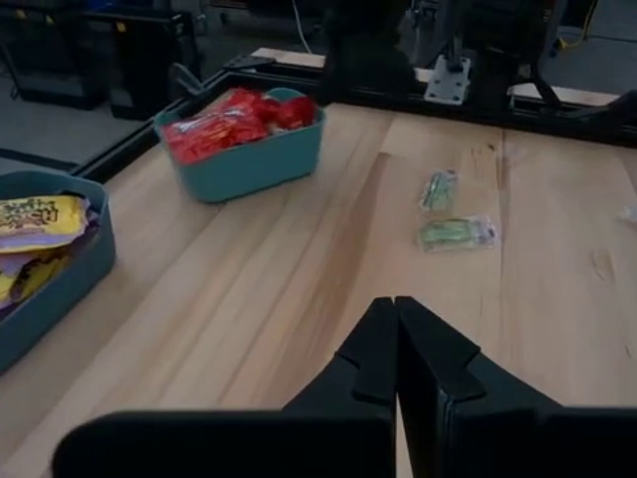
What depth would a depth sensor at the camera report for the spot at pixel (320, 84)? 43.7 cm
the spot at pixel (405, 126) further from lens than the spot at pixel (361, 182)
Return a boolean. true
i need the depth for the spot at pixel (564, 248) 36.4 cm
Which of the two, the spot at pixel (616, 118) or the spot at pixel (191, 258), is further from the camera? the spot at pixel (616, 118)
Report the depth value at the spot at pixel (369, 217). 40.0 cm
